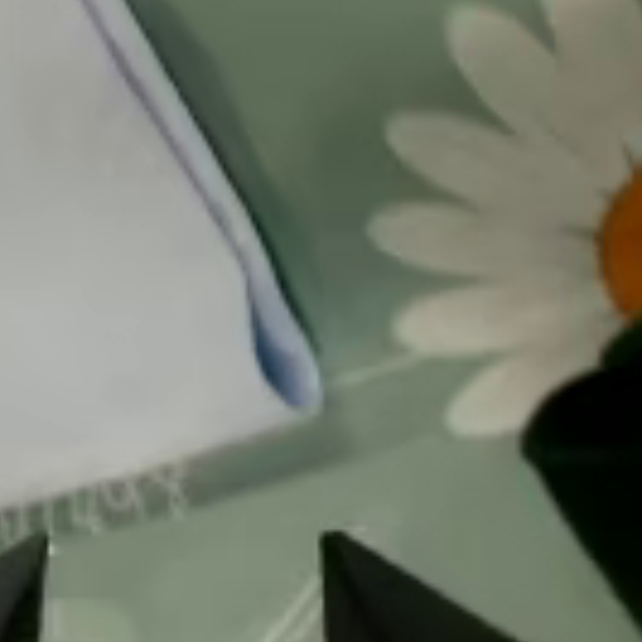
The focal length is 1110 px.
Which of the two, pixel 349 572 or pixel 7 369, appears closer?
pixel 349 572

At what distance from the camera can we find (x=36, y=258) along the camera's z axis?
271 mm

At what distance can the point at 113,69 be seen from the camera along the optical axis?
0.245m

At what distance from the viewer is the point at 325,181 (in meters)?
0.243

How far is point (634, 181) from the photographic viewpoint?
219mm

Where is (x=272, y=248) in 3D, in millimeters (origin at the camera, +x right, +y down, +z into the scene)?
(-11, -17, 254)

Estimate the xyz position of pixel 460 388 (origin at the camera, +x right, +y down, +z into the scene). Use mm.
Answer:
(31, 15, 250)

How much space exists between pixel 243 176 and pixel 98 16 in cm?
4.7

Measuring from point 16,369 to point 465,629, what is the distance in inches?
6.60

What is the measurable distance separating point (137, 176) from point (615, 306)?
0.351 ft

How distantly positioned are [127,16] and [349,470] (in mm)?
117

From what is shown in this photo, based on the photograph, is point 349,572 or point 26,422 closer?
point 349,572

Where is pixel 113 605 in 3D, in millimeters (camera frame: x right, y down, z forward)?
(-61, 84, 321)

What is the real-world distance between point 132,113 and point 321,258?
0.054 m

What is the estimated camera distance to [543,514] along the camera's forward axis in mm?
253

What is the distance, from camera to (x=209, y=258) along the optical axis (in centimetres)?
25.3

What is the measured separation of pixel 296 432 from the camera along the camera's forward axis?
0.885 feet

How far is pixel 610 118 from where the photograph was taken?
217 mm

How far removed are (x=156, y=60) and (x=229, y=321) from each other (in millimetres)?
61

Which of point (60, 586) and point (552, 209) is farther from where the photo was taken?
point (60, 586)

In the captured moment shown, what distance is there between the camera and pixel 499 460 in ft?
0.829
